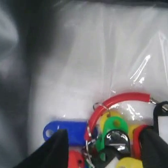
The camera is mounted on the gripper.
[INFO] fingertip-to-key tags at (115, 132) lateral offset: right: 0.009m
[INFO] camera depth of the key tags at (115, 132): 0.164m
